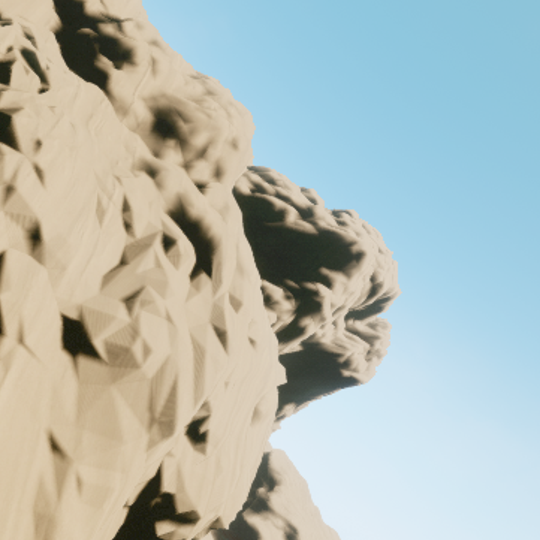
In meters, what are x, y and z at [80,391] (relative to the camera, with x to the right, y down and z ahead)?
(-5.45, 3.44, 13.36)

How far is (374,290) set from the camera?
160 feet

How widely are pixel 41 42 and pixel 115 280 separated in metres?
11.4

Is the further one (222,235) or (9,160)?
(222,235)

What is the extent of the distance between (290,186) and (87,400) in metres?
32.8

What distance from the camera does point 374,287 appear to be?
4875 centimetres

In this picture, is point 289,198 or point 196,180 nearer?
point 196,180

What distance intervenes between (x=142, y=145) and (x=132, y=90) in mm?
3596

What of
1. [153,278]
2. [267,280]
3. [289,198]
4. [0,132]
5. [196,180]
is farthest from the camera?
[289,198]

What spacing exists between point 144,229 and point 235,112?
14.8 meters

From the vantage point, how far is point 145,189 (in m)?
20.0

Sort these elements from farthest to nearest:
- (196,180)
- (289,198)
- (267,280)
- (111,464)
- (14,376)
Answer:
(289,198) → (267,280) → (196,180) → (111,464) → (14,376)

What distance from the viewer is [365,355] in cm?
5129

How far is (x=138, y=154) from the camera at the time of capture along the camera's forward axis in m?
22.3

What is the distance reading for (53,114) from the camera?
1664cm

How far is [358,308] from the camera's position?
50819 mm

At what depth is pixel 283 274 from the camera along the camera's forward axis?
3863 centimetres

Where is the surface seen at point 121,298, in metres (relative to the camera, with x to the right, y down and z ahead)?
(-4.99, 0.93, 15.70)

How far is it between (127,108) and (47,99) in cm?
710

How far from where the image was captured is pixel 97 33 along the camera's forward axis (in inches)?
1019

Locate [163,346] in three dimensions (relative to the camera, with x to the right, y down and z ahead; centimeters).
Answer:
(-356, 251, 1572)

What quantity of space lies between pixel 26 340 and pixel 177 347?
504 cm
